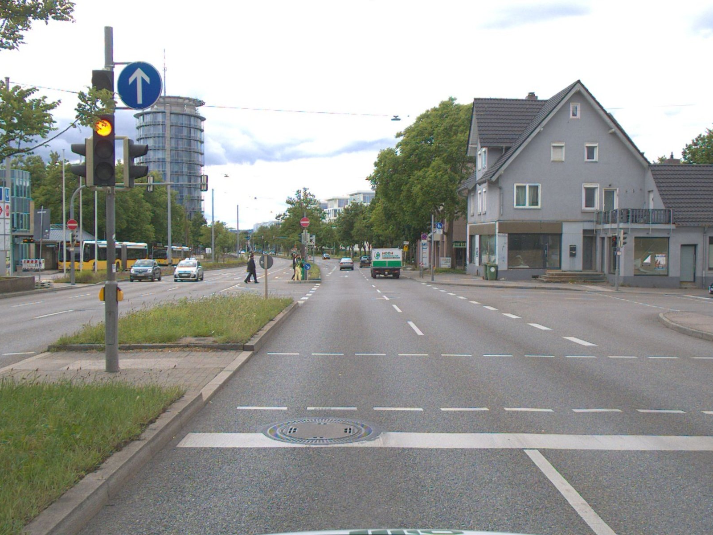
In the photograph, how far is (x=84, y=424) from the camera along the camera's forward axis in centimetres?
558

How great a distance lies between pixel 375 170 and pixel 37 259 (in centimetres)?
3583

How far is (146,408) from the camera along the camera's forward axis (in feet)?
19.7

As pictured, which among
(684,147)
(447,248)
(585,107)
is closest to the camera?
(585,107)

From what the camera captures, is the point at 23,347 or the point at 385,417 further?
the point at 23,347

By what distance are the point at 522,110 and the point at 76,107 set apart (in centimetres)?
4779

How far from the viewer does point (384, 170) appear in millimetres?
63951

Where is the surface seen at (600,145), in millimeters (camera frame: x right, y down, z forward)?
(15452, -7371, 45347)

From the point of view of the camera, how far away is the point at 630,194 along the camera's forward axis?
45514 millimetres

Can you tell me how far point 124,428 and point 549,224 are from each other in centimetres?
4243

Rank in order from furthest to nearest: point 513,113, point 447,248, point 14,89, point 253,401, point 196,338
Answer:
point 447,248 → point 513,113 → point 196,338 → point 253,401 → point 14,89

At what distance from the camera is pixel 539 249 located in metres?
45.5

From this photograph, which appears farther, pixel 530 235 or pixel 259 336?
pixel 530 235

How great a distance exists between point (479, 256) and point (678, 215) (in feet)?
47.1

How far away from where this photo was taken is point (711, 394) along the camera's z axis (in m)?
8.51

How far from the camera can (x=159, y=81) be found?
922 cm

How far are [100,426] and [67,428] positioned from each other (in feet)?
0.92

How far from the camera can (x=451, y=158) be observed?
61.0 meters

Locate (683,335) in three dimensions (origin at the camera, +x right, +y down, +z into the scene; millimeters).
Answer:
(7009, 1390, 15304)

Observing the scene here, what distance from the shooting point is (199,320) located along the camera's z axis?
13410mm

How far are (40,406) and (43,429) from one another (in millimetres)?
713

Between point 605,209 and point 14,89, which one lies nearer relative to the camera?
point 14,89

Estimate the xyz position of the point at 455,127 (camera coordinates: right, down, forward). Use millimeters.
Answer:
(8571, -11517, 61956)
